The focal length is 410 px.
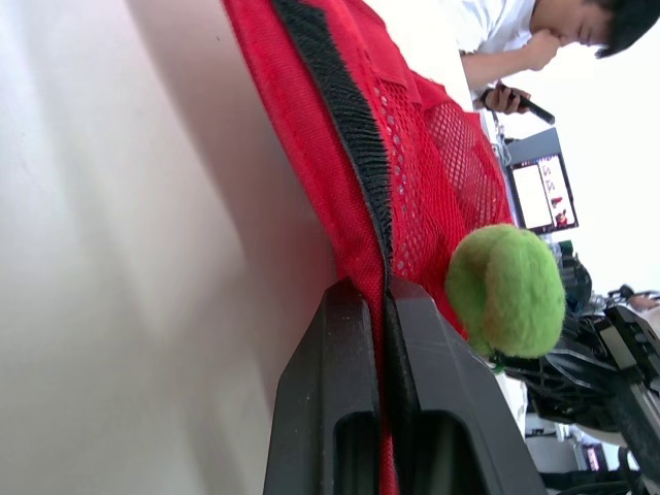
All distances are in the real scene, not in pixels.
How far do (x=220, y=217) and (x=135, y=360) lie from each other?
0.132 ft

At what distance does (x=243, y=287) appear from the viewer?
10.2 cm

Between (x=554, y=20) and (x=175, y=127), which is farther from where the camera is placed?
(x=554, y=20)

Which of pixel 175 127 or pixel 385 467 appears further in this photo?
pixel 175 127

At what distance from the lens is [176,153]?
3.91 inches

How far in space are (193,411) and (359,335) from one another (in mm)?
41

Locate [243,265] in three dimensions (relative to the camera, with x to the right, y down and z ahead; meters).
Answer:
(-0.023, 0.005, 0.104)

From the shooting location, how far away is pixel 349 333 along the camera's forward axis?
0.068 meters

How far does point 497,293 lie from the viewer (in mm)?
112

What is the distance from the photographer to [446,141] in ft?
0.573

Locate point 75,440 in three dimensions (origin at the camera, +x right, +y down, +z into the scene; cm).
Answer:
(-4.5, 3.3, 6.9)

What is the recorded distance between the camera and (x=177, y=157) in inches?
3.90

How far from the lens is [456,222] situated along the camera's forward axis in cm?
14.3

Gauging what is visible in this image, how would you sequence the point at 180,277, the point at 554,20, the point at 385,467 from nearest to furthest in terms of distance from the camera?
1. the point at 385,467
2. the point at 180,277
3. the point at 554,20

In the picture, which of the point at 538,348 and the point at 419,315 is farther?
the point at 538,348

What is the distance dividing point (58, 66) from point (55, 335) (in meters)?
0.054

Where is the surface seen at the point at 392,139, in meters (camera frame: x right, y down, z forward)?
(0.016, -0.029, 0.109)

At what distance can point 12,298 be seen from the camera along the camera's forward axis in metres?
0.066

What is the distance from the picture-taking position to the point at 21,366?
0.214 ft

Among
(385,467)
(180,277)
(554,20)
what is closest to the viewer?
(385,467)

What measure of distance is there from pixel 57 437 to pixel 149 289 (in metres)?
0.030

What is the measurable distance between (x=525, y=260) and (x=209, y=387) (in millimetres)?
87

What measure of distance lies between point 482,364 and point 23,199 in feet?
0.276
